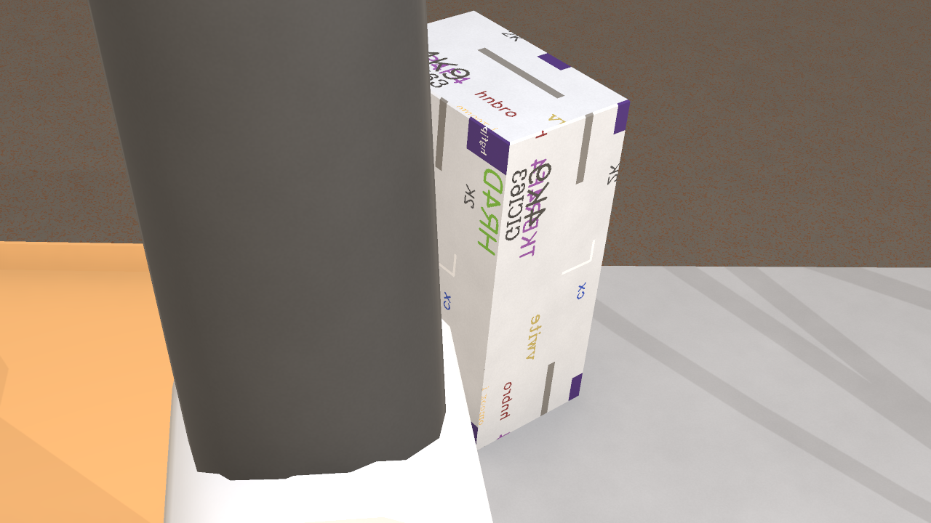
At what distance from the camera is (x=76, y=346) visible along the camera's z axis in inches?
23.62

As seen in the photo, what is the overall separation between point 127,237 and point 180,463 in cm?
184.1

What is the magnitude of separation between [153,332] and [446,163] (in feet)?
0.658

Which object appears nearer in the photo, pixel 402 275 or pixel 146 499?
pixel 402 275

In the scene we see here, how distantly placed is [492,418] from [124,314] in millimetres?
203

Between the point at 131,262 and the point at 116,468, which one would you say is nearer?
the point at 116,468

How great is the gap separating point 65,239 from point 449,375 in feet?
6.072

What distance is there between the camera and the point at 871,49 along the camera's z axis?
9.700 feet

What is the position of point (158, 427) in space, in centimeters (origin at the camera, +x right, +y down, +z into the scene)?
(-14.2, 7.7, 55.9)

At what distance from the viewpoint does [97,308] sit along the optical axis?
0.625 m

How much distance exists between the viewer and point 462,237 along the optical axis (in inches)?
20.26

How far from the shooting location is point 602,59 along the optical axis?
2.797 metres

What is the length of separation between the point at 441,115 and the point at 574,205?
0.070m

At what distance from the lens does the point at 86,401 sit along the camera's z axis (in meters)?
0.569

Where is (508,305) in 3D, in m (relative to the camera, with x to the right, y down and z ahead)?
(0.019, 0.019, 0.522)

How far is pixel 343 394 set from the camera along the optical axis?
28.4 cm

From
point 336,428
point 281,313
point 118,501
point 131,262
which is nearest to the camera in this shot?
point 281,313

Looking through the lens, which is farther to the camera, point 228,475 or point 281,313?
point 228,475

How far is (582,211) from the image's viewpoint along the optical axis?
1.714 ft

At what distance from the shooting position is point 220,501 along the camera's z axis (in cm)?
30.1

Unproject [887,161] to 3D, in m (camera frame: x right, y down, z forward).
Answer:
(0.877, -0.208, 2.512)

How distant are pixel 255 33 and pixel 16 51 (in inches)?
102.15

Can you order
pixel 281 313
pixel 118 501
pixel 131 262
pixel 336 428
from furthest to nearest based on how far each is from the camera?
pixel 131 262 → pixel 118 501 → pixel 336 428 → pixel 281 313
